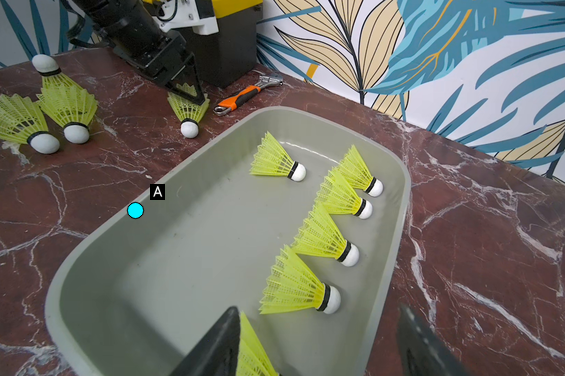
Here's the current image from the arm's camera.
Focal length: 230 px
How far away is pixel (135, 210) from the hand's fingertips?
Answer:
0.234 m
